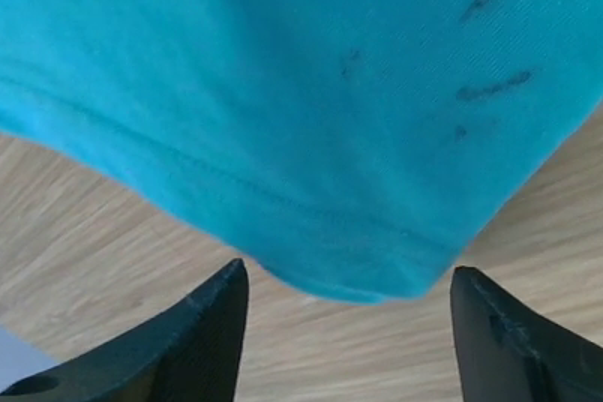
**How far is it, along the gripper's heading, from the fingertips to the blue cloth seen at (x=324, y=44) (cm)? No need to be exact.**
1 centimetre.

